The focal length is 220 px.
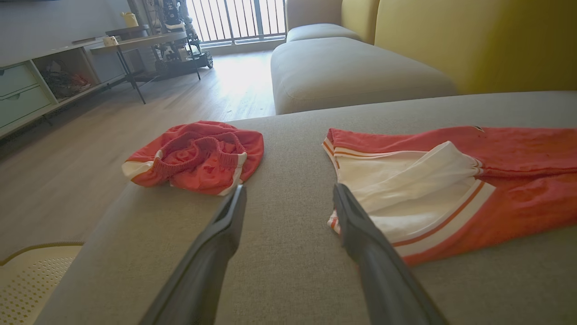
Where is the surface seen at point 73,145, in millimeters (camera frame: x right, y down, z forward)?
(-1386, -68, 1386)

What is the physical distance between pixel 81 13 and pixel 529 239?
337.3 cm

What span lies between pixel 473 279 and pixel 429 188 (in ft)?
0.28

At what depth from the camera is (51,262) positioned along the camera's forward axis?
0.54 m

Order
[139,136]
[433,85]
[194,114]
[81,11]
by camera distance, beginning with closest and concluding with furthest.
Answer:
[433,85]
[139,136]
[194,114]
[81,11]

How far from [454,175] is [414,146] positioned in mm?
60

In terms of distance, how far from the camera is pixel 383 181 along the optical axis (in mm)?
244

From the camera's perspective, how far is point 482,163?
233 mm

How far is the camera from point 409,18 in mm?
995

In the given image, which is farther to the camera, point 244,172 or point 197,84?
point 197,84

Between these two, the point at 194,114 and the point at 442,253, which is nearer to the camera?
the point at 442,253

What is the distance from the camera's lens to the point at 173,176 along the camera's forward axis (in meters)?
0.29

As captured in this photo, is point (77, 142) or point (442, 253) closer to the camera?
point (442, 253)

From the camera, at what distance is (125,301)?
194mm

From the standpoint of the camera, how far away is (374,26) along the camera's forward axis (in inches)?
59.55

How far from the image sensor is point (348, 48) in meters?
1.12

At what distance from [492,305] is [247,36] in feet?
13.33

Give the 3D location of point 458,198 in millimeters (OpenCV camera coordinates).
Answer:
(173, 43, 218)

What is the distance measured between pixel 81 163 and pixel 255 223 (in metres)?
1.46

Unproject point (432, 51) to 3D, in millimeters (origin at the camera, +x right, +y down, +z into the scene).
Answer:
(570, -408, 840)

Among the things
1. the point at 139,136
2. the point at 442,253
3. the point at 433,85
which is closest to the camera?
the point at 442,253

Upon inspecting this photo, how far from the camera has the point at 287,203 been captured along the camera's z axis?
25.7 centimetres

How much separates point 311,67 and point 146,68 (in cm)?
271.4
